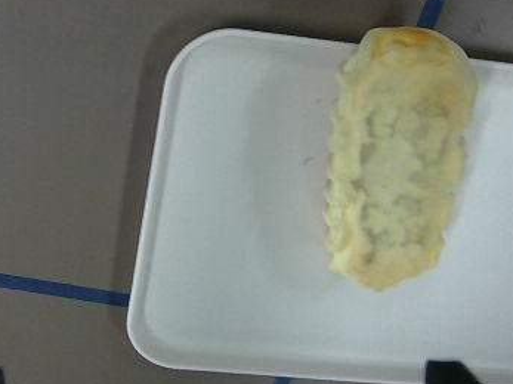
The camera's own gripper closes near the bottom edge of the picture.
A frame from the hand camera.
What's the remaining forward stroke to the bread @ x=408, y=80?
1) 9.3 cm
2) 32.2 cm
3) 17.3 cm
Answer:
3
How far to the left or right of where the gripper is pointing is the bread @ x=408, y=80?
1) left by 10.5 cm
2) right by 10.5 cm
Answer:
2
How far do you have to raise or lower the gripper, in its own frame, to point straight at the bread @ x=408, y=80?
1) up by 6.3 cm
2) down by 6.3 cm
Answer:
1
